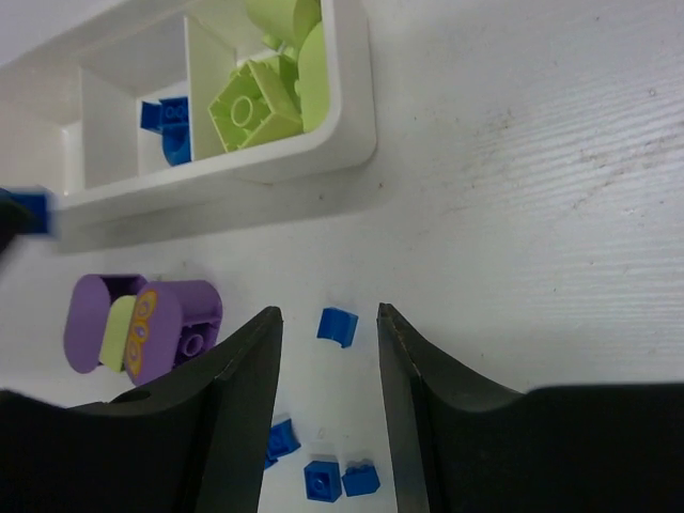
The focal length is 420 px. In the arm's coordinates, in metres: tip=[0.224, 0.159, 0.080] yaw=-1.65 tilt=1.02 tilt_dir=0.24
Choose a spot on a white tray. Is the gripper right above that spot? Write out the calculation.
White tray: at (122, 64)
Going straight down, the gripper lands at: (392, 307)
Offset right in the image: about -0.151 m
Offset up in the image: about 0.144 m
Image right, in the arm's axes = (cos(yaw), sin(yaw)) = (cos(-1.65), sin(-1.65)) = (-0.079, -0.997)
Image up, in the arm's axes = (-sin(yaw), cos(yaw)) = (0.997, -0.079)
Move = offset right * image right + offset up * image up = -0.151 * (-0.079, -0.997) + 0.144 * (0.997, -0.079) = (0.155, 0.139) m
New position = tip + move = (0.224, 0.159) + (0.155, 0.139) = (0.379, 0.298) m
Distance to move = sqrt(0.155^2 + 0.139^2) = 0.208 m
Lined up (within 0.02 m)? 0.208 >= 0.02, so no
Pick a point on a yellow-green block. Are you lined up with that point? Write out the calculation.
Yellow-green block: at (120, 317)
Going straight down, the gripper lands at: (392, 307)
Offset right in the image: about -0.153 m
Offset up in the image: about -0.006 m
Image right, in the arm's axes = (cos(yaw), sin(yaw)) = (cos(-1.65), sin(-1.65)) = (-0.079, -0.997)
Image up, in the arm's axes = (-sin(yaw), cos(yaw)) = (0.997, -0.079)
Move = offset right * image right + offset up * image up = -0.153 * (-0.079, -0.997) + (-0.006) * (0.997, -0.079) = (0.006, 0.153) m
New position = tip + move = (0.224, 0.159) + (0.006, 0.153) = (0.230, 0.312) m
Distance to move = sqrt(0.006^2 + 0.153^2) = 0.153 m
Lined up (within 0.02 m)? 0.153 >= 0.02, so no
